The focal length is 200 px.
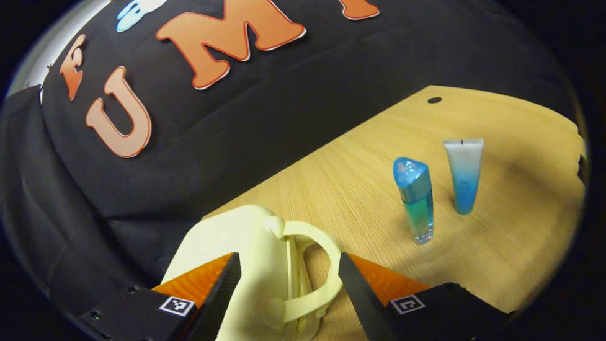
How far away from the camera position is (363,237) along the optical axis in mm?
313

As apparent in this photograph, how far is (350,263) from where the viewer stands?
0.13m

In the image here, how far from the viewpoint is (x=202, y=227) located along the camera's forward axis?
0.32 meters

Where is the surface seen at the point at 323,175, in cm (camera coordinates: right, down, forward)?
(5.9, 1.5, 56.6)

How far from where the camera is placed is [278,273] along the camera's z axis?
0.631 feet

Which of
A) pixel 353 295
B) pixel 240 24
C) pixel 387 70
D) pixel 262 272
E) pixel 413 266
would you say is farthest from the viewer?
pixel 387 70

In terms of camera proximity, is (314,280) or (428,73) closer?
(314,280)

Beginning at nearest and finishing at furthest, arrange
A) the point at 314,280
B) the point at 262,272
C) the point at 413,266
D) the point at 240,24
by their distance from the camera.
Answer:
the point at 262,272
the point at 413,266
the point at 314,280
the point at 240,24

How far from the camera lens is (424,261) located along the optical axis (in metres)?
0.21

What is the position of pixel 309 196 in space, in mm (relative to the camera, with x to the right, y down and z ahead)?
(17, 78, 514)

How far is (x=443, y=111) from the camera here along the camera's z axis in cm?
49.0

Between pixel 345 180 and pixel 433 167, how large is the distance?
0.715 ft

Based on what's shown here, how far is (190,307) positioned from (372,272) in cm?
10.8

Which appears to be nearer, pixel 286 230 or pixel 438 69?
pixel 286 230

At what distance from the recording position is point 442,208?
26.3 centimetres

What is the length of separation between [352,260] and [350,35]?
0.70m

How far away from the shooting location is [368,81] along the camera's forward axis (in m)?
0.61

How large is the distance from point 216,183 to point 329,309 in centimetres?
62.8

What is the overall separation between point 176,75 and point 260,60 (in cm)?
26.8

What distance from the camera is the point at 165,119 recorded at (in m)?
0.51

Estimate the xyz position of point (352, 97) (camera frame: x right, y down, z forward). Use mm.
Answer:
(175, -288, 640)

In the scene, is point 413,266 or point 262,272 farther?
point 413,266

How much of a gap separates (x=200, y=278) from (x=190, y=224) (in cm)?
85.0
